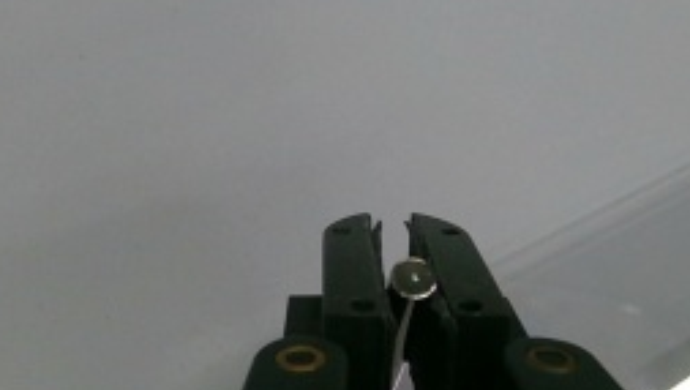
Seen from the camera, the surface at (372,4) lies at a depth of 0.179 m.
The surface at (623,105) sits 0.180 m from the camera.
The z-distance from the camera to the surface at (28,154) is 0.142 m.
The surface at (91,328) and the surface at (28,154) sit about 0.047 m from each other.
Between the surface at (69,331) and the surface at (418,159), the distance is 0.096 m.
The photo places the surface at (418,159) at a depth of 0.161 m.
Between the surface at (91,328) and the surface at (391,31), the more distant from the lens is the surface at (391,31).
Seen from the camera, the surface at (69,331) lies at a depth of 0.128 m.
